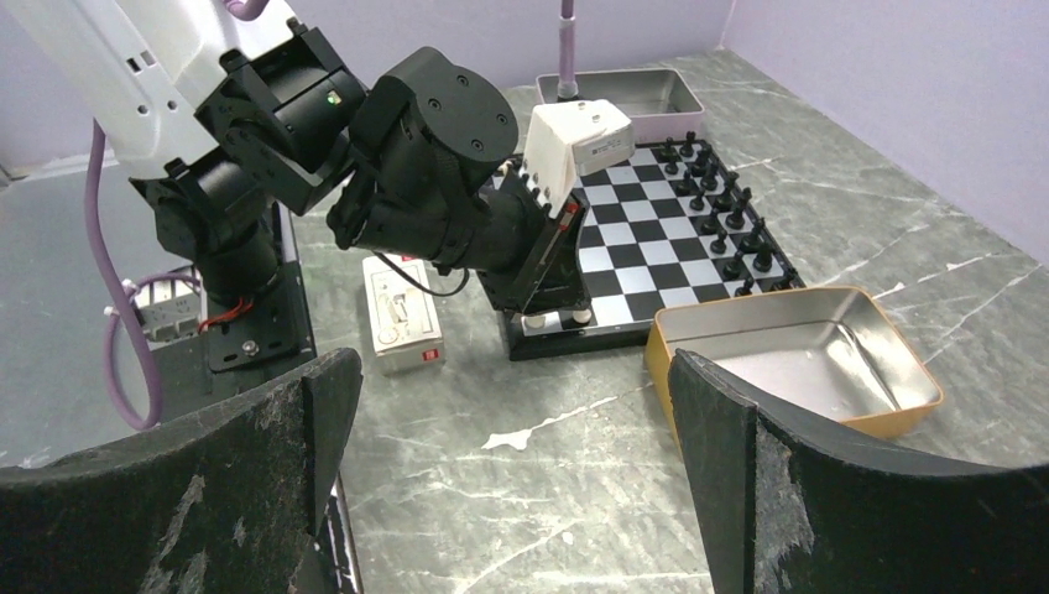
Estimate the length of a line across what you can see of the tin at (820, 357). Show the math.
Physical span ≈ 20.6 cm
Opposite edges: (649, 340), (925, 368)
Apparent span = √((925 - 649)² + (368 - 340)²) = 277 px
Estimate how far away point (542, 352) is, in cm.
45.2
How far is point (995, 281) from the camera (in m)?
0.53
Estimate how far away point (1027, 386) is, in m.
0.45
